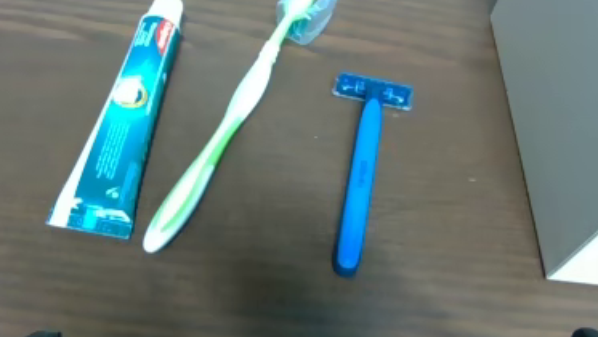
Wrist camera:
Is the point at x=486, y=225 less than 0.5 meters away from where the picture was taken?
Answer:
yes
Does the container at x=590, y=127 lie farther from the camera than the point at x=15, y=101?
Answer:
no
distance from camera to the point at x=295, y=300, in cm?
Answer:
21.4
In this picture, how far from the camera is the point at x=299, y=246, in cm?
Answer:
23.0
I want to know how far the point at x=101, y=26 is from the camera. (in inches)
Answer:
11.9
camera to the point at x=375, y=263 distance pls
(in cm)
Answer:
22.8
